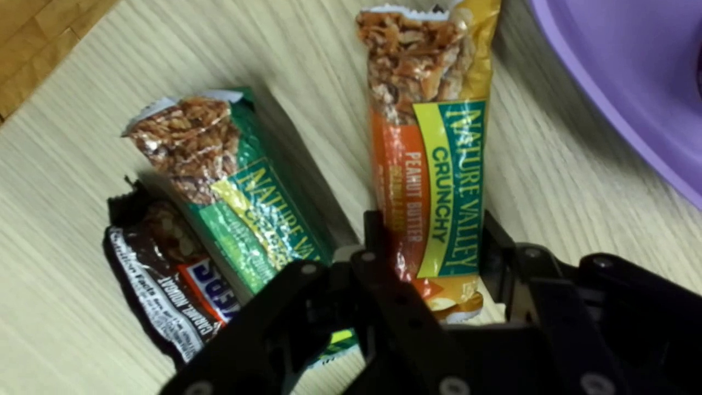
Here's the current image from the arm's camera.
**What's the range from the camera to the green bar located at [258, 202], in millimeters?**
154 millimeters

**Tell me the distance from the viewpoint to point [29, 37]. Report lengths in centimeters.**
90 centimeters

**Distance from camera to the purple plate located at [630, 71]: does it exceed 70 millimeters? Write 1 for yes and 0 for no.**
1

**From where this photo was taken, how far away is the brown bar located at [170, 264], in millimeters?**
166 millimeters

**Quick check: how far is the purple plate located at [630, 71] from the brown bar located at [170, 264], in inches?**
8 inches

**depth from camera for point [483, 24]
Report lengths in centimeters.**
12 centimeters

